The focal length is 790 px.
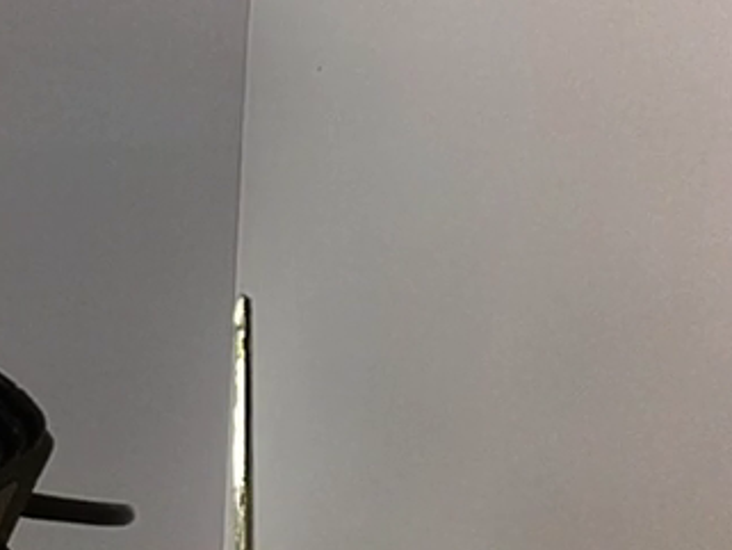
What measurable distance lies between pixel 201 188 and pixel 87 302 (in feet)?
0.446

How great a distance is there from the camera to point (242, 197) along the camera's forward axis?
677 millimetres

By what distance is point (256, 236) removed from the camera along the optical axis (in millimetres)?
667

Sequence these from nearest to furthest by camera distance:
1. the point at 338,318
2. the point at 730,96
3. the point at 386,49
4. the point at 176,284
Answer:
the point at 730,96
the point at 386,49
the point at 338,318
the point at 176,284

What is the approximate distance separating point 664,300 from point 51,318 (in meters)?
0.442

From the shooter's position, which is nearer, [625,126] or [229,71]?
[625,126]

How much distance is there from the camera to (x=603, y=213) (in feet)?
1.409

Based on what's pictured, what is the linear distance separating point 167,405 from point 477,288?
0.318 m

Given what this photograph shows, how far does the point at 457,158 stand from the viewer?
502 mm

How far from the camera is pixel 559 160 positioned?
448mm

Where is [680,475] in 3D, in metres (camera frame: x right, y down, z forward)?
(0.175, 0.108, 0.401)

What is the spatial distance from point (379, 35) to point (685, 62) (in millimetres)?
232

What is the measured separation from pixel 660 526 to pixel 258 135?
1.442ft

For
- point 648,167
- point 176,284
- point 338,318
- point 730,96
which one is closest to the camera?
point 730,96

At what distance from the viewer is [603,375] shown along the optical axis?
43.7 centimetres

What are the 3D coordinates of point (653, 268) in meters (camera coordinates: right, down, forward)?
(0.156, -0.004, 0.408)

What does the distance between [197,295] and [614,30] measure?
0.414m

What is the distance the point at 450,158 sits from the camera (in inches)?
19.92

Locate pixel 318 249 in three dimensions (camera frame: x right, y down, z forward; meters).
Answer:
(-0.037, -0.020, 0.611)

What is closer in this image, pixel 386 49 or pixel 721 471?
pixel 721 471

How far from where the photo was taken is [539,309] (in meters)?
0.467

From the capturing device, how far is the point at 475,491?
20.10 inches

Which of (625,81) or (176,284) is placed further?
(176,284)
